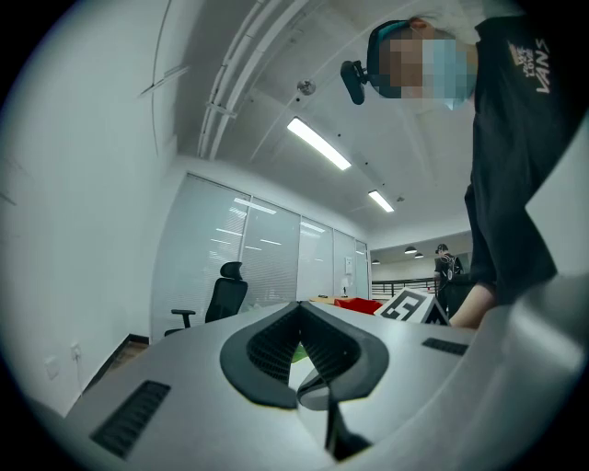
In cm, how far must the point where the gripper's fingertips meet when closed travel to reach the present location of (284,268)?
236.1

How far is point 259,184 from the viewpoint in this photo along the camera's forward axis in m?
2.46

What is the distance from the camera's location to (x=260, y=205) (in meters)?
2.38

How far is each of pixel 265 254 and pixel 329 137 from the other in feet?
8.51

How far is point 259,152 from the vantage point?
8.540ft

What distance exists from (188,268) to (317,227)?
8.309 ft

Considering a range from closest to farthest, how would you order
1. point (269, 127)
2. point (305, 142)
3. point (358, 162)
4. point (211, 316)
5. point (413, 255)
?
point (211, 316)
point (269, 127)
point (305, 142)
point (358, 162)
point (413, 255)

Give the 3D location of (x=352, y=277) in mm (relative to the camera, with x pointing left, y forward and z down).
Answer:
(-1577, 3573, 1211)

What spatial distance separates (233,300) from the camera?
115.2cm

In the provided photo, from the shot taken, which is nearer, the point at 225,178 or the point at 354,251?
the point at 225,178

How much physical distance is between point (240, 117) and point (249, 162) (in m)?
0.87

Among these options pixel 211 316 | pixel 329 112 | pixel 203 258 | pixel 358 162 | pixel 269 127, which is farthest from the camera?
pixel 358 162

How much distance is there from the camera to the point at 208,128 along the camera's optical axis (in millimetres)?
1367

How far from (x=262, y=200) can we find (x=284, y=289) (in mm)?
1620

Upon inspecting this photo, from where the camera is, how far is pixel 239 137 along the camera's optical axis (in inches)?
93.24

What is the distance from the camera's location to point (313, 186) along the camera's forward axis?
344.6cm

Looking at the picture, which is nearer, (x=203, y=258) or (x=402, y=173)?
(x=203, y=258)

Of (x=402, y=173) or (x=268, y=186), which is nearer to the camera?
(x=268, y=186)

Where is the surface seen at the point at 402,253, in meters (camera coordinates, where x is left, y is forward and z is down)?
(-4.524, 5.007, 0.847)

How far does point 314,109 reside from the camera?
76.50 inches

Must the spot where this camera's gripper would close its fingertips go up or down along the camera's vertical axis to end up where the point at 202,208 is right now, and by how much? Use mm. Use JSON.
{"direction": "up", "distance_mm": 416}

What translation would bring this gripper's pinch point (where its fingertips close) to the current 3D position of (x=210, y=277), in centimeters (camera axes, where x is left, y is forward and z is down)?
(115.8, 154.7, 54.0)

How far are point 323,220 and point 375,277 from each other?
421.3 centimetres

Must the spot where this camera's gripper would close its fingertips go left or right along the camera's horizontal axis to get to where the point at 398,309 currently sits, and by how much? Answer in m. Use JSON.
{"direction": "right", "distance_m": 0.125}

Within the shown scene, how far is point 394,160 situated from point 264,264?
367.8cm

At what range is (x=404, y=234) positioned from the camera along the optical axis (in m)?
4.11

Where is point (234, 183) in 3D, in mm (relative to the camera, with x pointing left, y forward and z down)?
(1032, 2153, -843)
